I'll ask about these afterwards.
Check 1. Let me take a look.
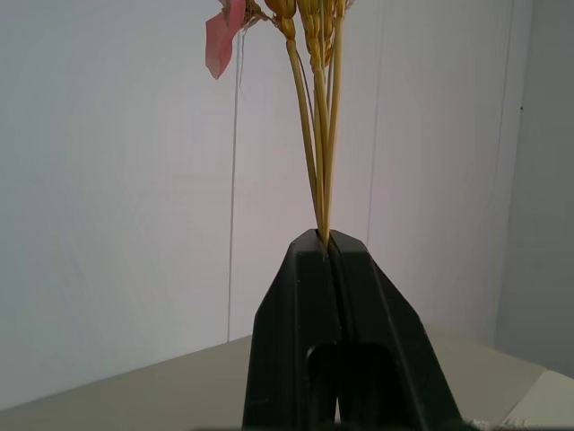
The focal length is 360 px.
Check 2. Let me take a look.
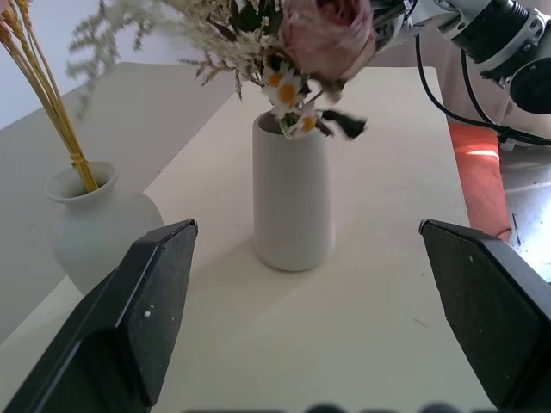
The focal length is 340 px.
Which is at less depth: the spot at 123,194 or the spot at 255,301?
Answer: The spot at 123,194 is the nearer one.
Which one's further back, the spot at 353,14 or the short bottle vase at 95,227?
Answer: The more distant is the short bottle vase at 95,227.
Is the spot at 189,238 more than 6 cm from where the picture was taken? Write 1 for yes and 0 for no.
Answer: 1
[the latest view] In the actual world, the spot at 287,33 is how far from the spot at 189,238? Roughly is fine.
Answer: Around 14 cm, point to point.
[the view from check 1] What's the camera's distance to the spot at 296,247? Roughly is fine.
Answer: It's 8 cm away.
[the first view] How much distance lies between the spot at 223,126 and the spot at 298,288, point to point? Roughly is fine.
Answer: About 57 cm.
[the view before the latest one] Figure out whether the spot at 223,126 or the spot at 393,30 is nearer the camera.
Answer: The spot at 223,126 is closer.
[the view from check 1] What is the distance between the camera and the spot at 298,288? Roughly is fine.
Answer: 7 cm from the camera.
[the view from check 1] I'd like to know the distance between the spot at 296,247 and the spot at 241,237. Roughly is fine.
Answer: About 59 cm.
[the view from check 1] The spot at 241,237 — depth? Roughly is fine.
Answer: Its depth is about 66 cm.
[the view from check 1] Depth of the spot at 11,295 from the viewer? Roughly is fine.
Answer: 44 cm from the camera.
